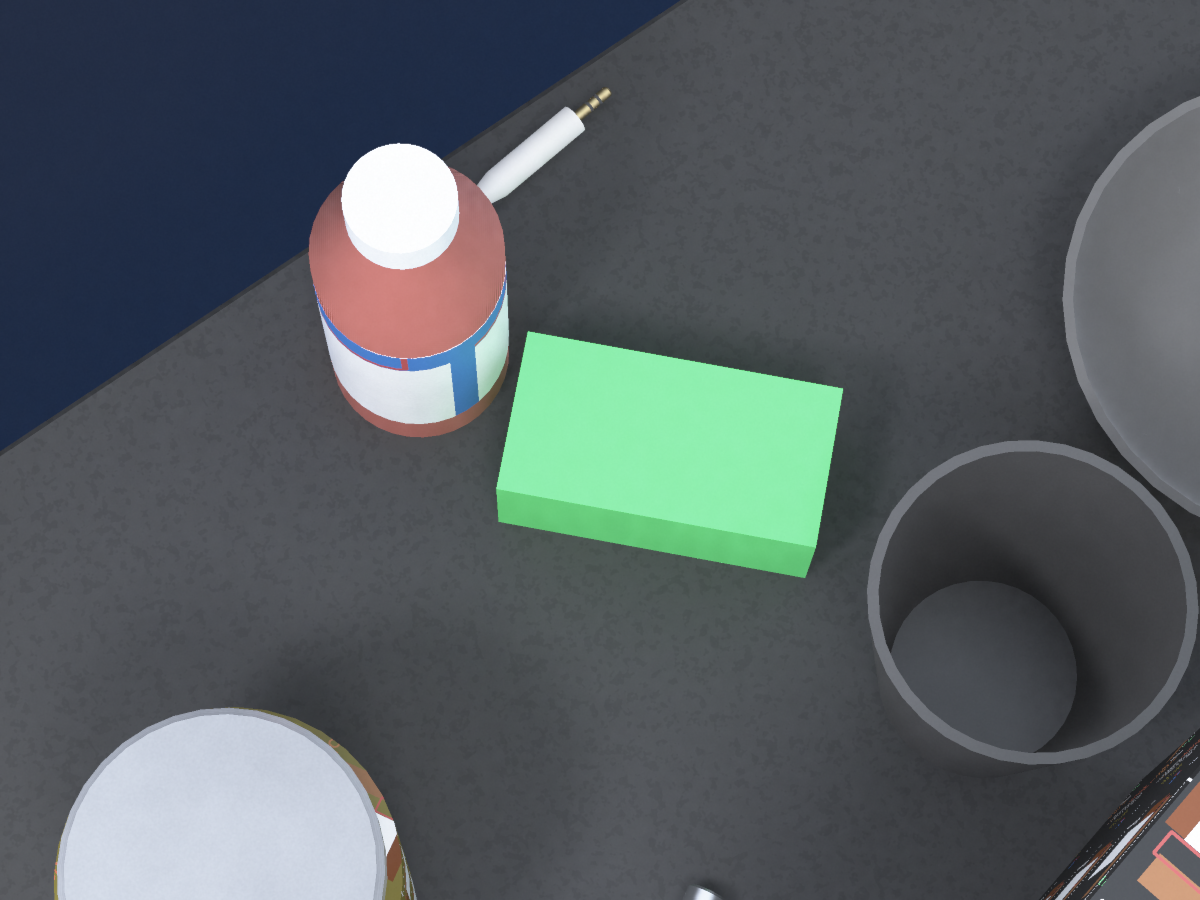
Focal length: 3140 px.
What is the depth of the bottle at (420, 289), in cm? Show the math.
True span: about 5.1 cm
Endpoints: (316, 295), (506, 285)
Span in the image = sqrt((506 - 316)^2 + (295 - 285)^2) = 190 px
Depth = focal length * true span / span in the image = 3140 * 5.1 / 190 = 84.3 cm
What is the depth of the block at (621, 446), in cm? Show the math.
True span: about 9.2 cm
Endpoints: (509, 426), (826, 483)
Span in the image = sqrt((826 - 509)^2 + (483 - 426)^2) = 322 px
Depth = focal length * true span / span in the image = 3140 * 9.2 / 322 = 89.7 cm
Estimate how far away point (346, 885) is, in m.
0.776
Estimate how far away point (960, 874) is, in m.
0.903
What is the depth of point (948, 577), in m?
0.914
